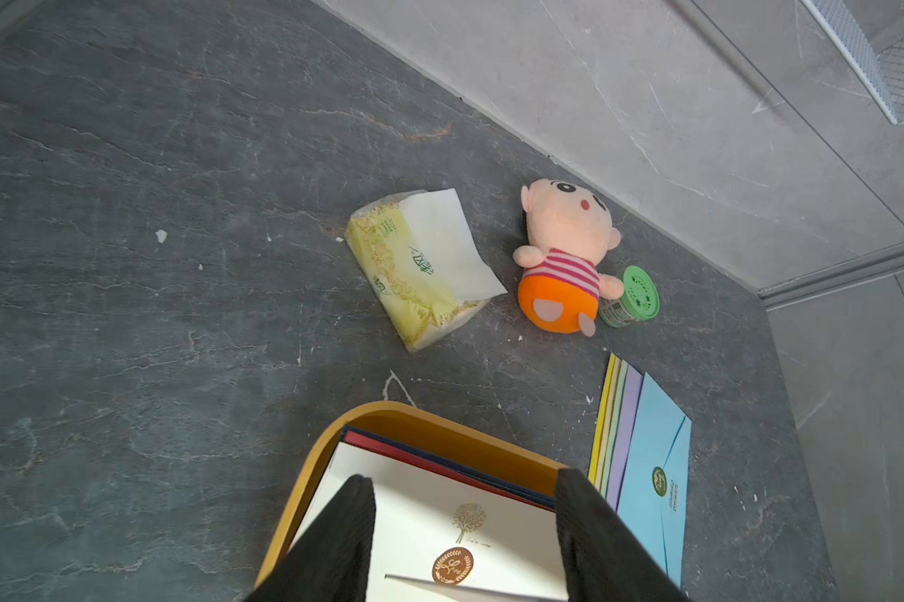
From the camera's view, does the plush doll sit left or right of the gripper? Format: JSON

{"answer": "right"}

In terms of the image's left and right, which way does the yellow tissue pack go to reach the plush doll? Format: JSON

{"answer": "right"}

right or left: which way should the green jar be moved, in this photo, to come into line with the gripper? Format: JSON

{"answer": "left"}

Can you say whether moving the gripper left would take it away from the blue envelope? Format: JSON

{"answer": true}

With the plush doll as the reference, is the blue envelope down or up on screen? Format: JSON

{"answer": "down"}

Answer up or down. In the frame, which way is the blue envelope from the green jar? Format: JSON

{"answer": "down"}

